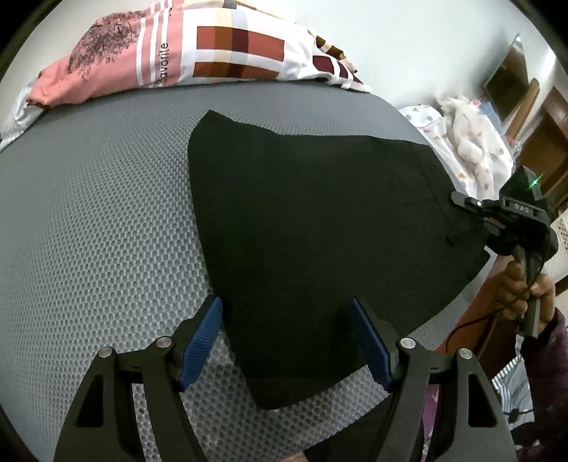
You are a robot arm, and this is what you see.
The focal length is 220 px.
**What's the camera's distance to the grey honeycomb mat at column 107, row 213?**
14.8 cm, roughly.

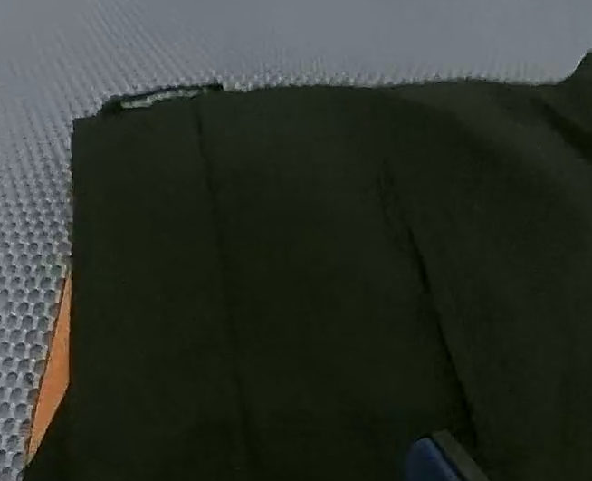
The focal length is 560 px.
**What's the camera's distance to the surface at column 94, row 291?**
15.9 cm, roughly.

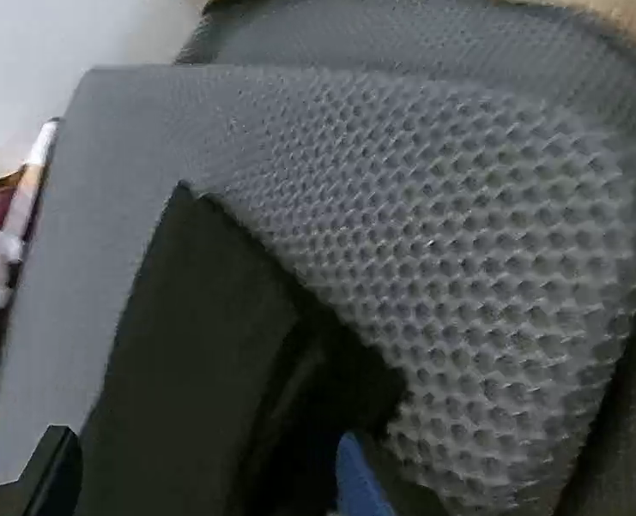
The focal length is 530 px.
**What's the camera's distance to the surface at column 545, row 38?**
20.7 cm, roughly.

